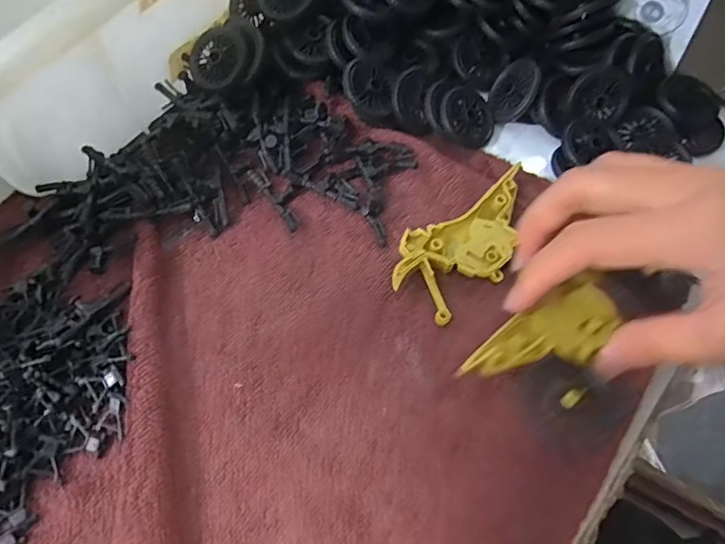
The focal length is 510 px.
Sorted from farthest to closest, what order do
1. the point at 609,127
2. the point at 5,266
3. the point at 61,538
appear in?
the point at 609,127, the point at 5,266, the point at 61,538

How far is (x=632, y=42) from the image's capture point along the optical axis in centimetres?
31.4

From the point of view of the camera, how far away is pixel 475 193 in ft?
0.99

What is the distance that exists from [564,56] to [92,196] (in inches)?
11.70

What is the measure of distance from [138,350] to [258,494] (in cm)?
9.3

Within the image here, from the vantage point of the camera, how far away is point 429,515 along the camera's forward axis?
22.9 centimetres

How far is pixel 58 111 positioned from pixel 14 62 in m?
0.05

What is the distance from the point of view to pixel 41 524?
0.23 meters

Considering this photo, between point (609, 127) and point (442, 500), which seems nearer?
point (442, 500)

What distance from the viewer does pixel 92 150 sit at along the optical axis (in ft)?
0.96

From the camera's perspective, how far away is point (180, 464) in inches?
9.30

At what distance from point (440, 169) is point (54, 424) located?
0.804 ft

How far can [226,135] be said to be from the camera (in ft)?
0.99

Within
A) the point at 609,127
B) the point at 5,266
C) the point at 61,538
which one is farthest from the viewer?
the point at 609,127

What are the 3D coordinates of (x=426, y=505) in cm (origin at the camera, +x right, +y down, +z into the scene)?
(3.0, 10.8, 23.0)

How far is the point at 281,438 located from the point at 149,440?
0.06 metres

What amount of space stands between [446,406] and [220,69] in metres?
0.23

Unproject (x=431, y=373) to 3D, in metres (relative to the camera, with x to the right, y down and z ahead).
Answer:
(0.036, 0.052, 0.258)

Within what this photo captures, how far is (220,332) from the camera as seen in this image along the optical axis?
26.7 centimetres

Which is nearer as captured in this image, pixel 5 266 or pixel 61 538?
pixel 61 538

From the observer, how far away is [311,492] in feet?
0.76

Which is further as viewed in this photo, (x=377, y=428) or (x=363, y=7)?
(x=363, y=7)

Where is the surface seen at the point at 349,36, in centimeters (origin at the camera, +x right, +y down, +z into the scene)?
(-0.8, -14.6, 32.1)
